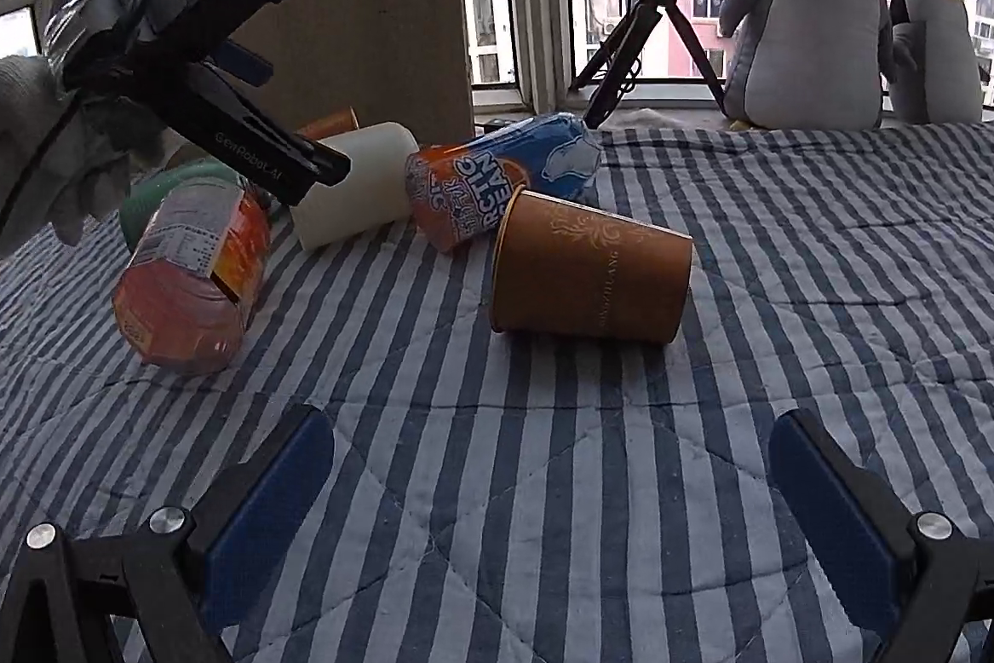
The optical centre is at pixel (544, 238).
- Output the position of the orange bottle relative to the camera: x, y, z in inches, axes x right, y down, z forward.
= (-7.3, 0.8, 8.7)
